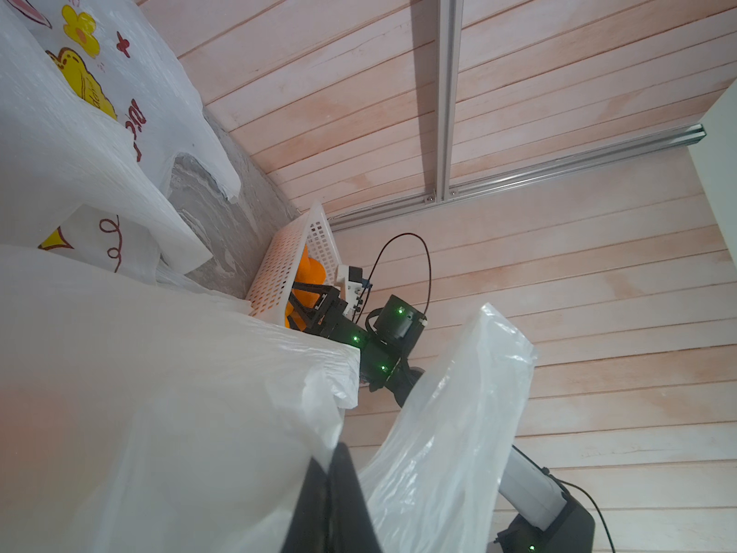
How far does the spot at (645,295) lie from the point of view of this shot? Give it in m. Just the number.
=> 0.765
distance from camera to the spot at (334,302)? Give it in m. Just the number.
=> 0.450
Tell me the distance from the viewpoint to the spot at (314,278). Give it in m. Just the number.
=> 0.579
